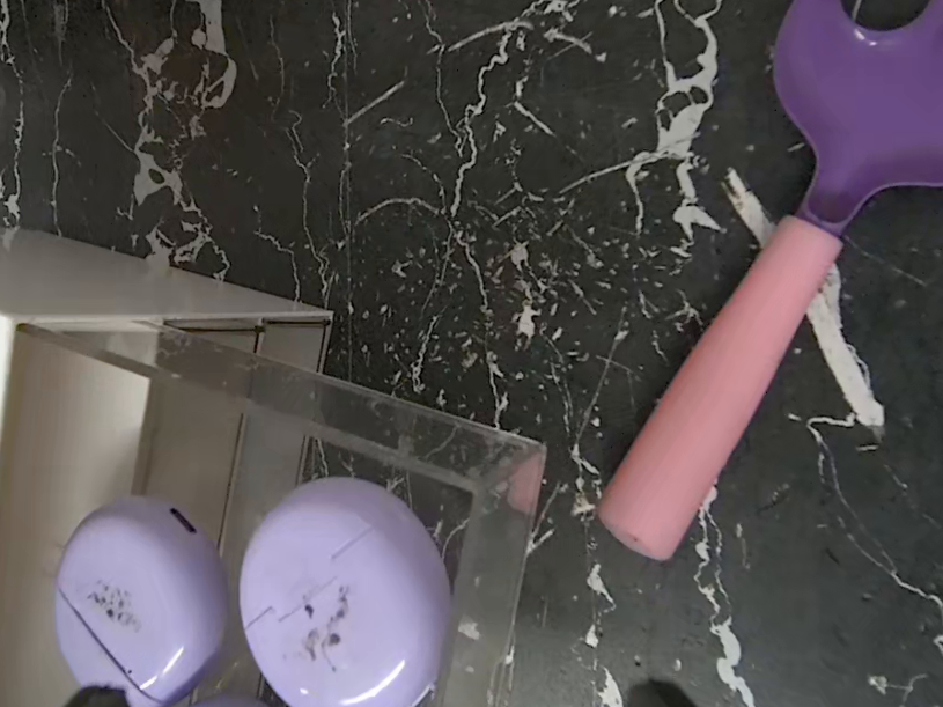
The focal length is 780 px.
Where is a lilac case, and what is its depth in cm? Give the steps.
Pixel: (138, 572)
Endpoints: (62, 558), (219, 648)
Size in the image = sqrt((219 - 62)**2 + (648 - 558)**2) = 181 px
Physical size ~ 4.7 cm
Distance from the camera = focal length * physical size / size in the image = 780 * 4.7 / 181 = 20.3 cm
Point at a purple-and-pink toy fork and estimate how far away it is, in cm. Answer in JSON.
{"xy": [901, 118], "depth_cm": 21.4}
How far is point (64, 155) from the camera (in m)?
0.376
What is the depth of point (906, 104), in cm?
21.4
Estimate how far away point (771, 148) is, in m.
0.239
